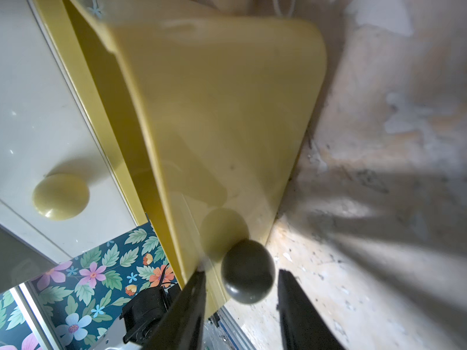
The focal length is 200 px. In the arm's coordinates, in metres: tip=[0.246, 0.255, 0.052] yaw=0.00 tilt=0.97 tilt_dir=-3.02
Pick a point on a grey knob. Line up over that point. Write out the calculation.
Grey knob: at (247, 265)
Spot straight below the gripper: (236, 282)
Gap right in the picture ≈ 0.002 m
Gap up in the picture ≈ 0.011 m
Picture right, in the arm's axes = (cos(yaw), sin(yaw)) = (cos(0.00), sin(0.00)) = (1.000, 0.000)
Picture up, in the arm's axes = (-sin(yaw), cos(yaw)) = (0.000, 1.000)
Move = gap right * picture right + gap up * picture up = 0.002 * (1.000, 0.000) + 0.011 * (0.000, 1.000) = (0.002, 0.011) m
Target = tip + move = (0.246, 0.255) + (0.002, 0.011) = (0.248, 0.266) m
Length of the move = sqrt(0.002^2 + 0.011^2) = 0.011 m
Already lined up (within 0.02 m)? 0.011 < 0.02, so yes
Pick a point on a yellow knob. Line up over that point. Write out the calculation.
Yellow knob: at (60, 194)
Spot straight below the gripper: (236, 282)
Gap right in the picture ≈ -0.095 m
Gap up in the picture ≈ 0.017 m
Picture right, in the arm's axes = (cos(yaw), sin(yaw)) = (cos(0.00), sin(0.00)) = (1.000, 0.000)
Picture up, in the arm's axes = (-sin(yaw), cos(yaw)) = (0.000, 1.000)
Move = gap right * picture right + gap up * picture up = -0.095 * (1.000, 0.000) + 0.017 * (0.000, 1.000) = (-0.095, 0.017) m
Target = tip + move = (0.246, 0.255) + (-0.095, 0.017) = (0.151, 0.272) m
Length of the move = sqrt((-0.095)^2 + 0.017^2) = 0.097 m
Already lined up (within 0.02 m)? 0.097 >= 0.02, so no
